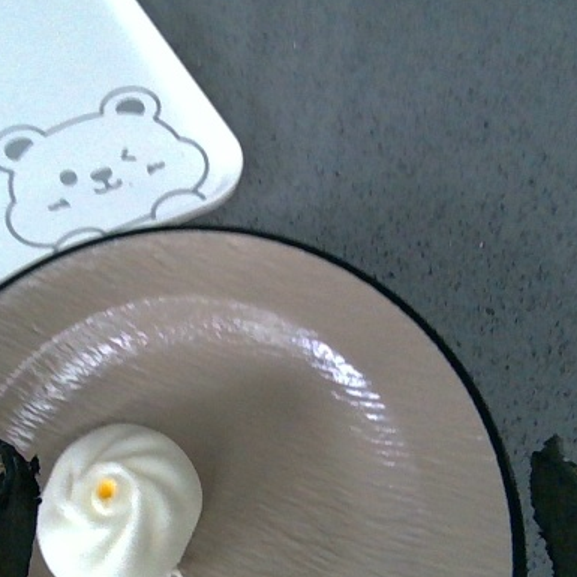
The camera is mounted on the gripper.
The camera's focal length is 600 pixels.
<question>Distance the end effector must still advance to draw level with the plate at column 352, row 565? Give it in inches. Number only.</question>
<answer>2</answer>
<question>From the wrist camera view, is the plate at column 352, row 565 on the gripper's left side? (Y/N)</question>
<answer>N</answer>
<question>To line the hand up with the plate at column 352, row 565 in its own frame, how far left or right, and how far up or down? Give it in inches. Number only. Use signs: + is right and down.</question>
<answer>[1, 4]</answer>
